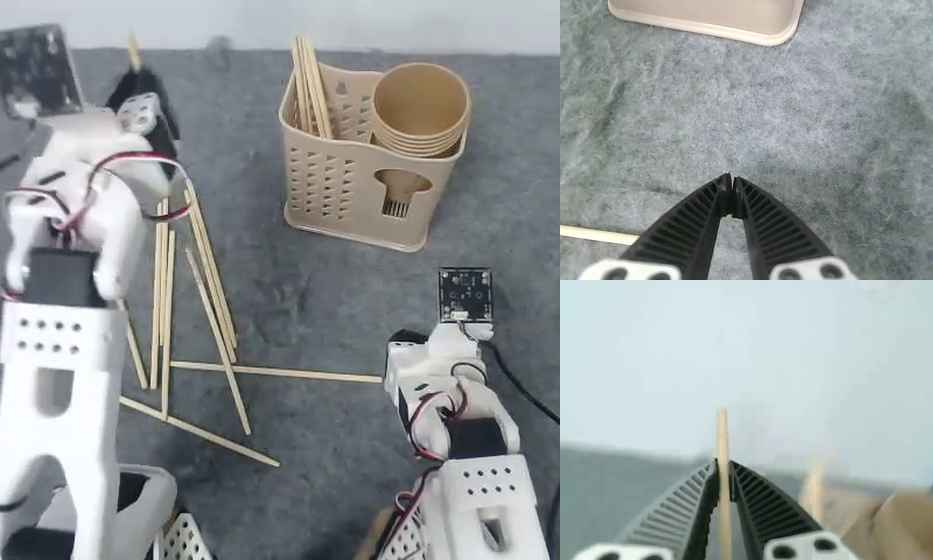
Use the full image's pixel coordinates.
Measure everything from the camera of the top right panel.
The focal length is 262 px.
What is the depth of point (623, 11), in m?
0.192
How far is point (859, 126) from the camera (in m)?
0.161
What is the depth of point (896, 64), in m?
0.170
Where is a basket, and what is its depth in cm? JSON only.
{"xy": [712, 17], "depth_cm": 17.6}
